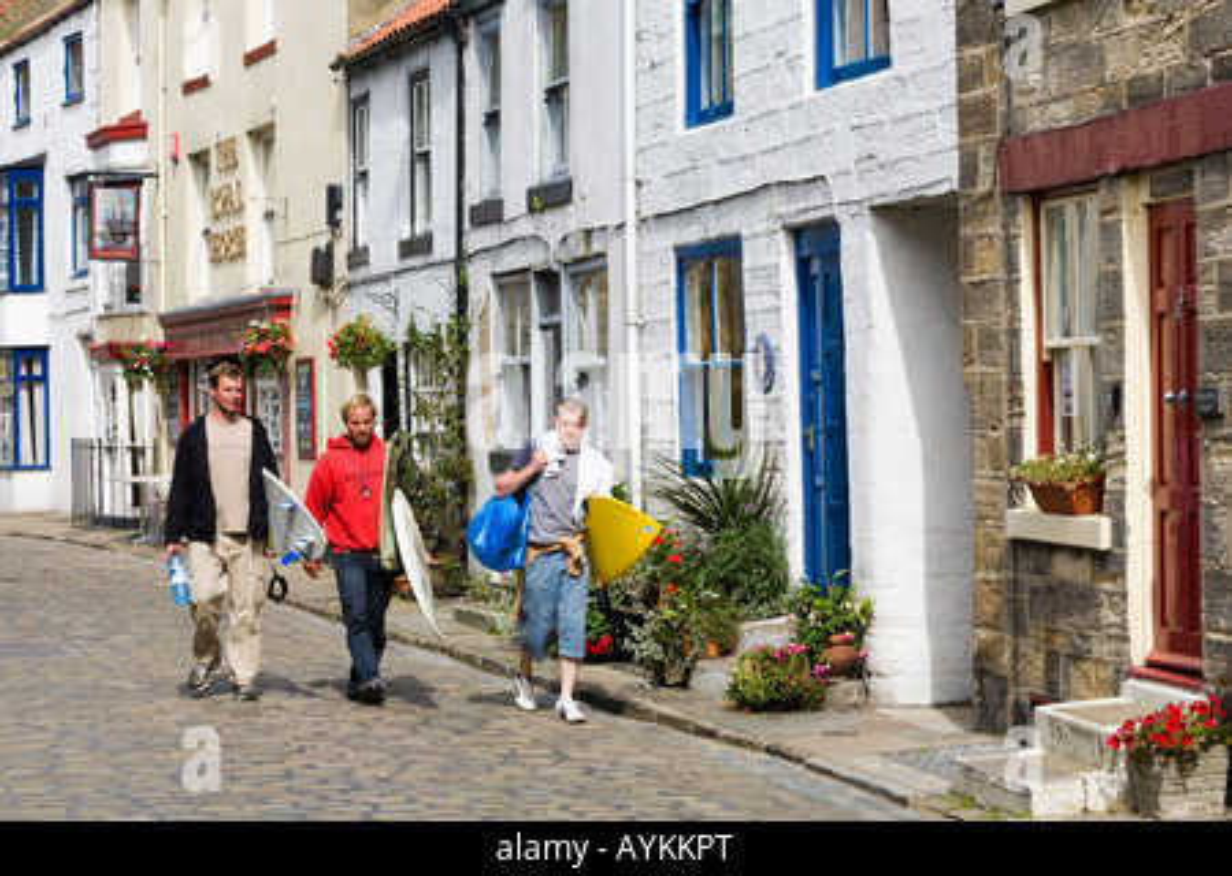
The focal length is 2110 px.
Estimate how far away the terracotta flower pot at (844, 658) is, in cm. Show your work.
Edges: (842, 633), (842, 677)
Actual size ≈ 26.6 cm
Size in the image = 677 - 633 = 44 px
Distance from the camera = focal length * actual size / size in the image = 2110 * 26.6 / 44 = 1275.6 cm
